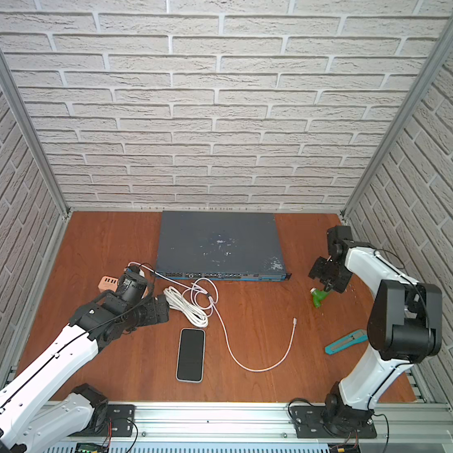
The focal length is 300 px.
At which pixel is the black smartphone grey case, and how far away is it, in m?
(190, 366), 0.836 m
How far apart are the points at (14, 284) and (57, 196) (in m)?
0.400
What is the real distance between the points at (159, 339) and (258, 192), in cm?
68.4
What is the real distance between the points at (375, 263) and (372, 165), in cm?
61.7
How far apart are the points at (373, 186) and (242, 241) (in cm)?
53.4
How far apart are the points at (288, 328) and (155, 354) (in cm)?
41.3
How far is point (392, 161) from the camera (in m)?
0.998
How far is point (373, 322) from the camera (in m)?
0.540
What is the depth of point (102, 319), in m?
0.542
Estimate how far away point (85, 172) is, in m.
1.127
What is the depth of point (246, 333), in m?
0.907
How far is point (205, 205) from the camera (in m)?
1.257
